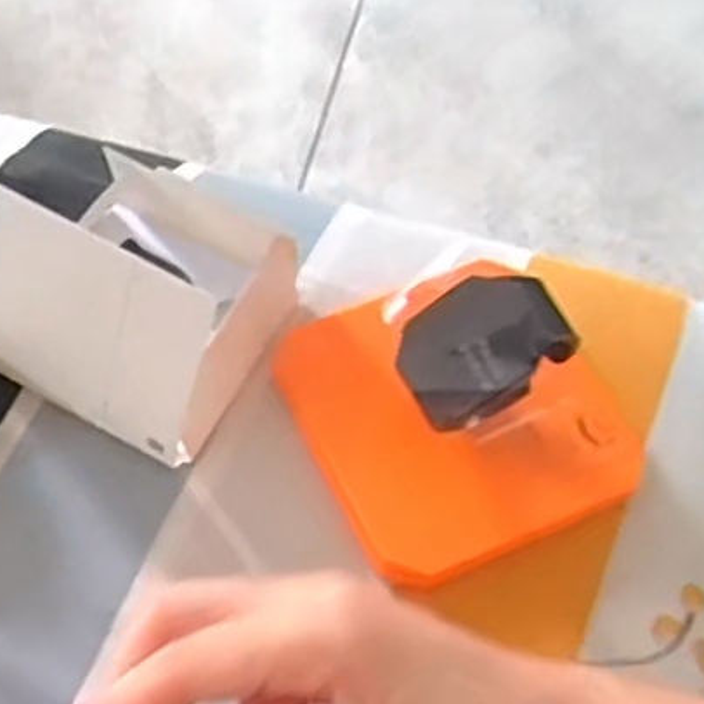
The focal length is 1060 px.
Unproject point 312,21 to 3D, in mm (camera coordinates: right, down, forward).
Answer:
(-38, -304, 994)

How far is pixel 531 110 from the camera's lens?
99.0cm

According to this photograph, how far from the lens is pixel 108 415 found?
0.343 m

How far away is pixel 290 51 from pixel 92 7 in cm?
20.1

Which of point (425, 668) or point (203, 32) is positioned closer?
point (425, 668)

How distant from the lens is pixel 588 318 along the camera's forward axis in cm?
39.4

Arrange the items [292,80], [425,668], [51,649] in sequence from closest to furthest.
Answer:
[425,668] < [51,649] < [292,80]

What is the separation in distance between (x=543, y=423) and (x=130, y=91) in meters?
0.678

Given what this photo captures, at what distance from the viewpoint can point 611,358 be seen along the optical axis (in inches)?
15.24

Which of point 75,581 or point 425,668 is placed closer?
point 425,668

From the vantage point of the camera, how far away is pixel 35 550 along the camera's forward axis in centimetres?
33.1

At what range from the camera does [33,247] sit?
31.1 centimetres

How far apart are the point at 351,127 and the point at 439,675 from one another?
0.757 meters

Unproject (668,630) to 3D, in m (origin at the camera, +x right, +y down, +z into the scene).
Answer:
(0.101, 0.090, 0.353)

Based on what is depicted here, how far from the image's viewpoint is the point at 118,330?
0.317 metres

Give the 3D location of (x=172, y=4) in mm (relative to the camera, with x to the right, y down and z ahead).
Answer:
(-170, -326, 997)

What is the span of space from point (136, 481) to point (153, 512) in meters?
0.012

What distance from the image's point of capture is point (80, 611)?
1.060 ft

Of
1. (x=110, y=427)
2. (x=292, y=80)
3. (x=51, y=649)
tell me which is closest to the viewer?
(x=51, y=649)

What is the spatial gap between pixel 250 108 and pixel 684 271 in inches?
15.40

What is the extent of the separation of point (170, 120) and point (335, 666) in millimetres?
760

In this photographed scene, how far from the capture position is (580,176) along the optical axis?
995 millimetres

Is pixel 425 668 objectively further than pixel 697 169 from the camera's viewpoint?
No
